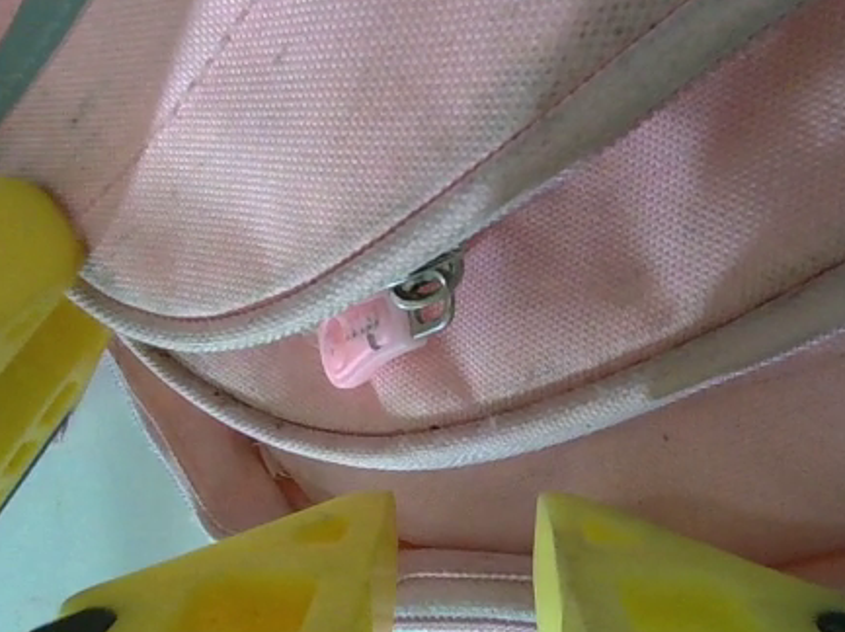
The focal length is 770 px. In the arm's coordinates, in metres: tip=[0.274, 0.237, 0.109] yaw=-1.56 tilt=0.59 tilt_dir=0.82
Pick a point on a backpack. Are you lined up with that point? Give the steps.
Backpack: at (615, 41)
Where the gripper would land: (538, 465)
Error right in the image: about 0.020 m
Error up in the image: about 0.057 m
Image right, in the arm's axes = (cos(yaw), sin(yaw)) = (cos(-1.56), sin(-1.56)) = (0.011, -1.000)
Image up, in the arm's axes = (-sin(yaw), cos(yaw)) = (1.000, 0.011)
Move = error right * image right + error up * image up = 0.020 * (0.011, -1.000) + 0.057 * (1.000, 0.011) = (0.057, -0.019) m
Target = tip + move = (0.274, 0.237) + (0.057, -0.019) = (0.331, 0.218) m
Distance to move = sqrt(0.057^2 + (-0.019)^2) = 0.060 m
Lined up (within 0.02 m)? 0.060 >= 0.02, so no
